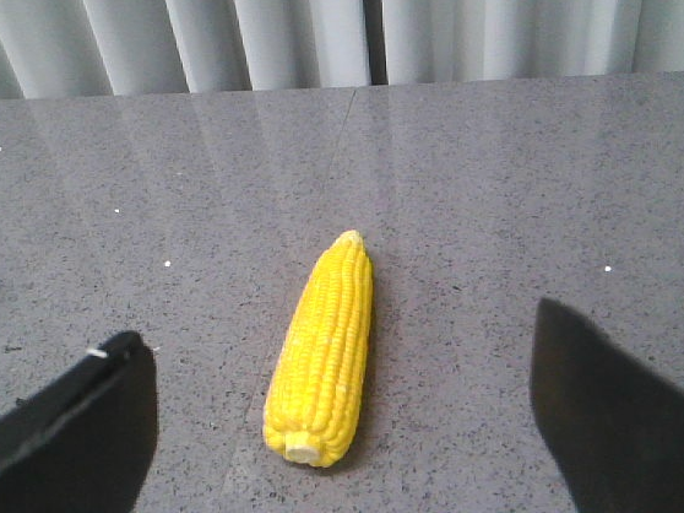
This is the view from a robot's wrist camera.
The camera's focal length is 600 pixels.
[INFO] the corn seen at (321, 351) physical width: 49 mm
[INFO] the corn seen at (321, 351) depth (from camera): 335 mm
